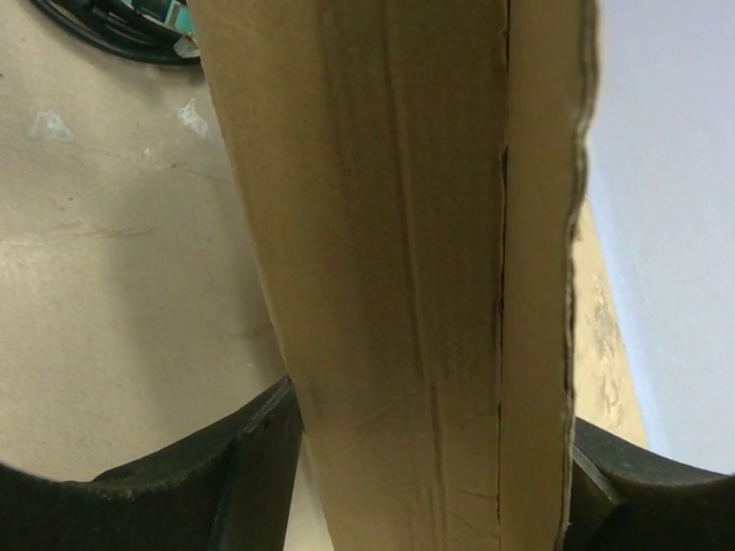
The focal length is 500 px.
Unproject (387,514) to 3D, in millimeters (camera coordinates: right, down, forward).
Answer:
(6, 66, 136)

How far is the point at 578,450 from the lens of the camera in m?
0.08

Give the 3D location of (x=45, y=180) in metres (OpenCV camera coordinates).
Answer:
(-0.147, -0.043, 0.239)

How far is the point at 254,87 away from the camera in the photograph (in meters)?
0.09

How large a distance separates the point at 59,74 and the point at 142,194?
67mm

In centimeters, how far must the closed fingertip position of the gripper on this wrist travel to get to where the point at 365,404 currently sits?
2.9

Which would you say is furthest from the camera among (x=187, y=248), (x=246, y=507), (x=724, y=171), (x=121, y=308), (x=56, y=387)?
(x=724, y=171)

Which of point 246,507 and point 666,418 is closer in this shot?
point 246,507

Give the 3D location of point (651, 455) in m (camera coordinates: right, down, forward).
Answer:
(0.050, 0.031, 0.082)

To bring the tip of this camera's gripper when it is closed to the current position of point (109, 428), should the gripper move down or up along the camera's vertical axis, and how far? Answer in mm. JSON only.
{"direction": "down", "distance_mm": 41}

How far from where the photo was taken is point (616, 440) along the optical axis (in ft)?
0.30

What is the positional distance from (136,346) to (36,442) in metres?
0.05

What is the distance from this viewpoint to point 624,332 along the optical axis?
56.6 cm

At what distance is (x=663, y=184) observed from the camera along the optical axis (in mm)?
539

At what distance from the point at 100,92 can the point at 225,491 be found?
0.25 meters

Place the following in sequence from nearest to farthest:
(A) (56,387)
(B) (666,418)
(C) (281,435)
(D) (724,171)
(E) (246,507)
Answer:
1. (E) (246,507)
2. (C) (281,435)
3. (A) (56,387)
4. (D) (724,171)
5. (B) (666,418)

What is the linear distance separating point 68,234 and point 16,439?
9.0 cm

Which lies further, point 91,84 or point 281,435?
point 91,84

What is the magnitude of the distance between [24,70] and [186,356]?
15.3cm

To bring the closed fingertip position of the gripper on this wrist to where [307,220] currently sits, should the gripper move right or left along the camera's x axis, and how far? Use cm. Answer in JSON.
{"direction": "left", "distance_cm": 2.2}

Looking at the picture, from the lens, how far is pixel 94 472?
0.738 ft

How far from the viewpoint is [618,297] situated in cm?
57.2

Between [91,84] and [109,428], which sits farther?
[91,84]

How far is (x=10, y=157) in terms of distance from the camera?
23.3 cm

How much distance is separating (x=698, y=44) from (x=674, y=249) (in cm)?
22.1

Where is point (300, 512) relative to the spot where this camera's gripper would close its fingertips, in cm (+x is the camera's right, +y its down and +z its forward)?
(-4.7, 10.2, 12.6)

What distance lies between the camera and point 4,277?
0.727 feet
